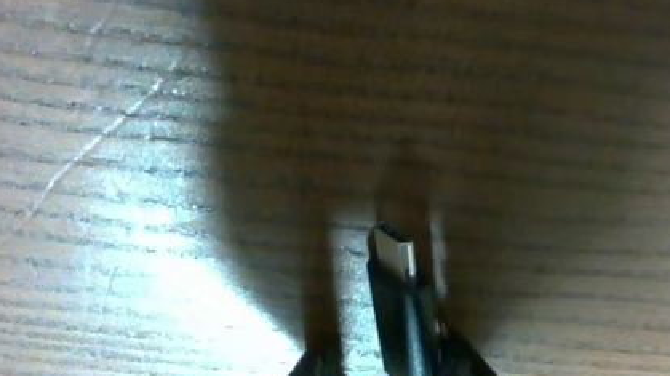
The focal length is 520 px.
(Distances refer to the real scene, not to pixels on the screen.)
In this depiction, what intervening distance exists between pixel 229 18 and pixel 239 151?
0.018 m

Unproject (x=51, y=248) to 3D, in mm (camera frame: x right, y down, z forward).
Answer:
(-44, 10, 84)

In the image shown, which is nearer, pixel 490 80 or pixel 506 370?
pixel 490 80

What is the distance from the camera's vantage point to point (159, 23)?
0.220 ft

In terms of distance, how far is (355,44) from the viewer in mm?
67

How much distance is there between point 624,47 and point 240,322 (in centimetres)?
7.2

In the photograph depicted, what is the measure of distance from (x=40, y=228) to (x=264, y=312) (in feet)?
0.121

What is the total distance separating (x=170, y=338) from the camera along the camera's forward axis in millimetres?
92

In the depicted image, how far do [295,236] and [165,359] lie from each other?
0.036 metres

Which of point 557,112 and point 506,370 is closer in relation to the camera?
point 557,112

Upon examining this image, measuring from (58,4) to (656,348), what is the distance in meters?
0.107

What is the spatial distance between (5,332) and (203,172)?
4.9 cm

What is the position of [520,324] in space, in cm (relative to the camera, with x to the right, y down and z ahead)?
(3.2, 2.4, 8.7)

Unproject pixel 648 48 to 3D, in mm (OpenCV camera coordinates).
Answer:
(41, -18, 66)

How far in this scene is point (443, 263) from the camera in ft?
0.270

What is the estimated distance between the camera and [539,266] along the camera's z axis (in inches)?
3.22

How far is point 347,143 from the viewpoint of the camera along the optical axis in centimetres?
7.4

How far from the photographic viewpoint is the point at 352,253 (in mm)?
82

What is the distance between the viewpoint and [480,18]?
0.065m

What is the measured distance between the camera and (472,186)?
0.249ft
